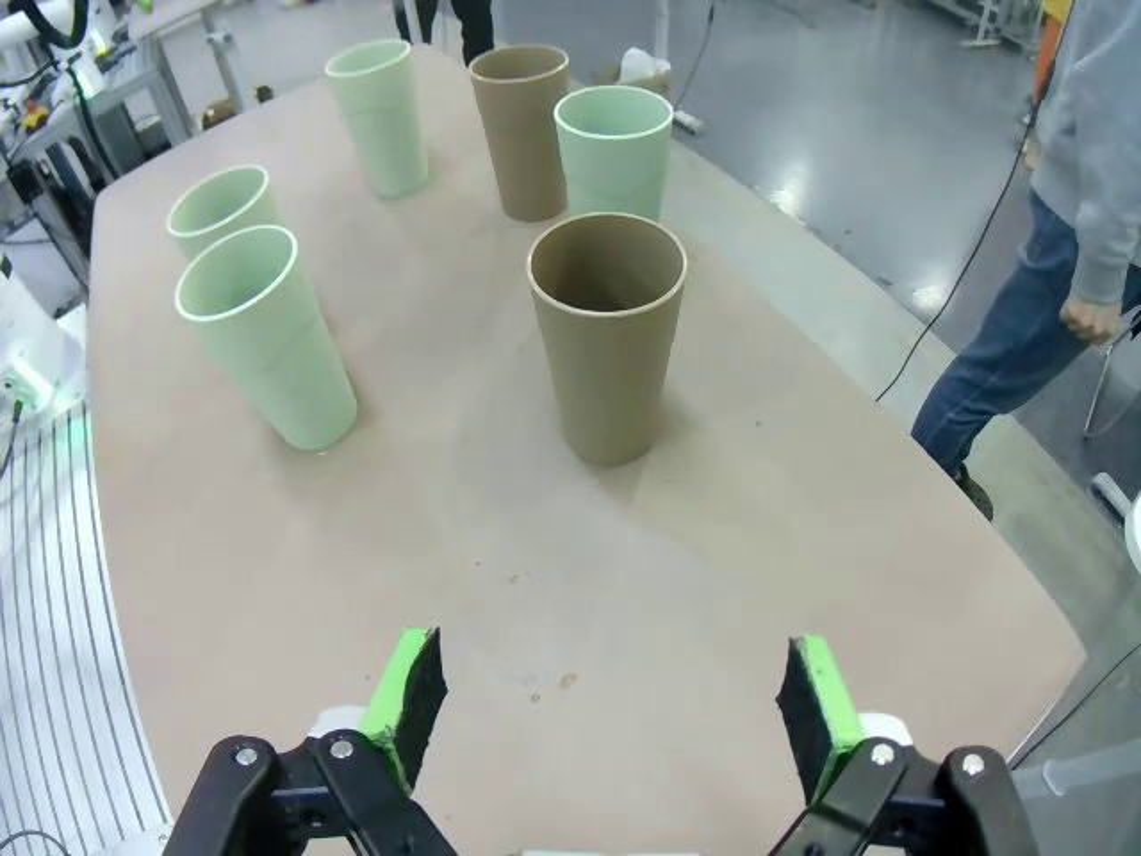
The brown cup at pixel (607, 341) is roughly 7.6 cm across.
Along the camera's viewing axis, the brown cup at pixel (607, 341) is 33.1 cm out.
